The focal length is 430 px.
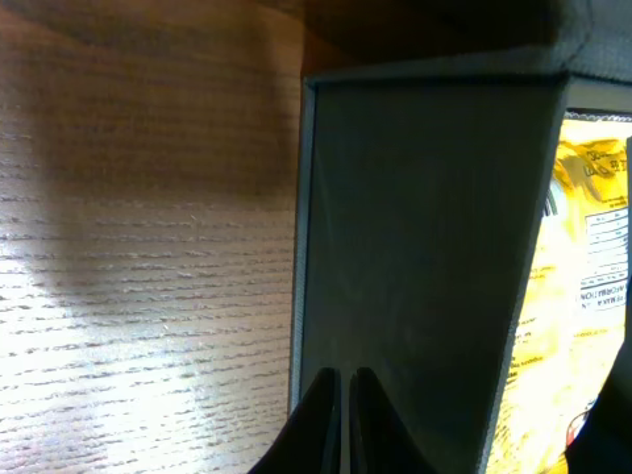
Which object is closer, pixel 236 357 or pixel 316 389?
pixel 316 389

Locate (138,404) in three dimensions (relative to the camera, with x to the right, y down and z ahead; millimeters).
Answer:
(-53, 51, 131)

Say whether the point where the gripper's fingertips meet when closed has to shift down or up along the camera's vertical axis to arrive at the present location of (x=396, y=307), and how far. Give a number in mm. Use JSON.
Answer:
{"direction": "up", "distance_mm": 18}

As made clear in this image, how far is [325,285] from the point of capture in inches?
4.92

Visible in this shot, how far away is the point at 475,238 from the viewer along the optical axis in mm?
75

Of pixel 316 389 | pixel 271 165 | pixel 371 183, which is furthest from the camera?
pixel 271 165

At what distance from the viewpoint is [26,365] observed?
11.5cm

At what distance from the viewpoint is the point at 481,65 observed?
0.220 feet

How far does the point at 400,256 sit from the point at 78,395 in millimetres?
99

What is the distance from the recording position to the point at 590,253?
129 millimetres

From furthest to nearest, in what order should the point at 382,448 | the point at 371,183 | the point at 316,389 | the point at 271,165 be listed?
the point at 271,165 > the point at 371,183 > the point at 316,389 > the point at 382,448

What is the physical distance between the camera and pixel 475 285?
76 mm

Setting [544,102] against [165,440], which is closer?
[544,102]

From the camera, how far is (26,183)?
0.337ft

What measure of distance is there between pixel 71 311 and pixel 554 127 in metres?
0.12

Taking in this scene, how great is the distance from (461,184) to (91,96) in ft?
0.28

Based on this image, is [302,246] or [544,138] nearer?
[544,138]

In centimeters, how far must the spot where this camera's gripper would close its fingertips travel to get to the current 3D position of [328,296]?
3.4

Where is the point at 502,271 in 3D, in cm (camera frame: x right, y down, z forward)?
(3.2, 0.6, 7.1)

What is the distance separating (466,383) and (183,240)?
0.270ft

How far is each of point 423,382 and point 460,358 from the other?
0.01 m

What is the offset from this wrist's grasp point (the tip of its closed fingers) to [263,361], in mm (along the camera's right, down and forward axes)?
(-22, 8, 50)

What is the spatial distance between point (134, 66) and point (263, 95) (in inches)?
1.27

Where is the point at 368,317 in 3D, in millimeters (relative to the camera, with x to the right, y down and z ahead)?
(13, 20, 107)

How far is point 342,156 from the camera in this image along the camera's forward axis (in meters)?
0.11

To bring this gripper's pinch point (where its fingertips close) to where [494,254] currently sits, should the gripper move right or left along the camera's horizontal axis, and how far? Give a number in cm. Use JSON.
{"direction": "right", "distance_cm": 2.6}

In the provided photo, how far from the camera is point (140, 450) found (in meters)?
0.14
